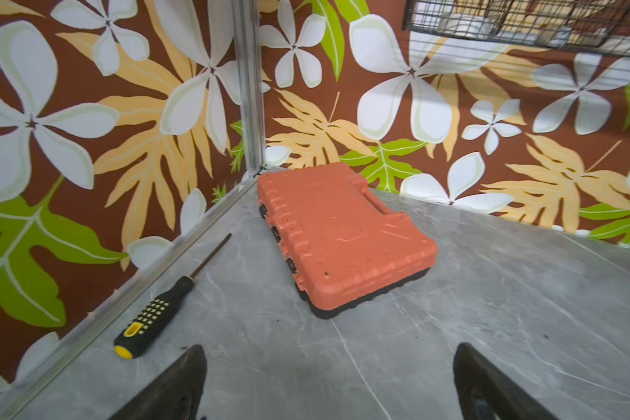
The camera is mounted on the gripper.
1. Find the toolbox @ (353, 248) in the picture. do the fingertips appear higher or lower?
lower
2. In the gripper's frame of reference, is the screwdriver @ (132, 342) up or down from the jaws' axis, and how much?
down 11.8 cm
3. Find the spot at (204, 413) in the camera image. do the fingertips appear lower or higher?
higher
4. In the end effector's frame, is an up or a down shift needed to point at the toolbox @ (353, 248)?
down
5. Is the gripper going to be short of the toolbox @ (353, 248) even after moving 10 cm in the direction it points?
yes
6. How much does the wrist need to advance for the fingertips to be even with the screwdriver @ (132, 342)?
10.0 cm
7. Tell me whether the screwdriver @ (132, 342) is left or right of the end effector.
left
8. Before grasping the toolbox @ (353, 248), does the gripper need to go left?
no
